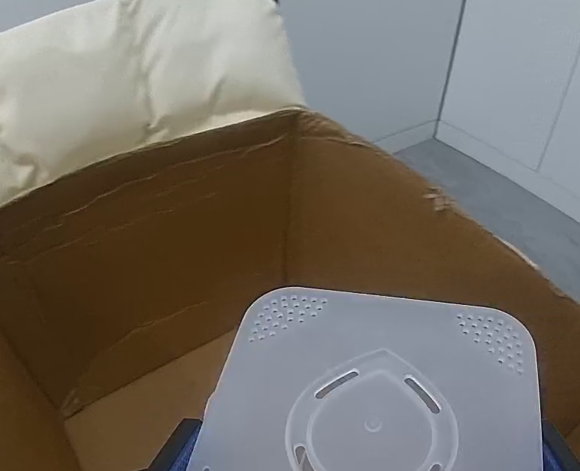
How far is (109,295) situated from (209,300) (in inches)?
4.03

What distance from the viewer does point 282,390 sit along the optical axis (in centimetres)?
10.3

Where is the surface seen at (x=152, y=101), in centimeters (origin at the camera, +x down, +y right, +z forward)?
(-14.7, -15.2, 47.3)

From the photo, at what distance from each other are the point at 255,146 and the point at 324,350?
0.259 metres

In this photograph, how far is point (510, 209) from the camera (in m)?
1.340

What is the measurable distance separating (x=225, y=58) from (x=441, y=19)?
44.40 inches

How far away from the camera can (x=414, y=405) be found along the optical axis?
95mm

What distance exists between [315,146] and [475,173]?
4.295 ft

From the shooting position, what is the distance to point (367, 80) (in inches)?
50.43

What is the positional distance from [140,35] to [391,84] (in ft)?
3.477

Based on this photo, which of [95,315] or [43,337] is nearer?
[43,337]

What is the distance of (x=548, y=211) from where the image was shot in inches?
52.90

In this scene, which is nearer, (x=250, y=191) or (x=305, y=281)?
(x=250, y=191)

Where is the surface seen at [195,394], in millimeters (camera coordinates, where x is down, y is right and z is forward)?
(139, -88, 391)

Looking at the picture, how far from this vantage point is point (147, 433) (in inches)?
14.15

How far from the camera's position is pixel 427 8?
1258mm

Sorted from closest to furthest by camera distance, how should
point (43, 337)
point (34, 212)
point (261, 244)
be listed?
point (34, 212), point (43, 337), point (261, 244)

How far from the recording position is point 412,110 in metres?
1.504

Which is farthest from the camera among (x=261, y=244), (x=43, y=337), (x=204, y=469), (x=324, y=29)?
(x=324, y=29)

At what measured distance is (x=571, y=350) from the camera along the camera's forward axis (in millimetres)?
209

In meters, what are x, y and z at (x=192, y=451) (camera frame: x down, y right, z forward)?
(0.048, -0.024, 0.095)

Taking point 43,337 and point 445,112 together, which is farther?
point 445,112

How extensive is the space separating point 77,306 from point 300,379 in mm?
280
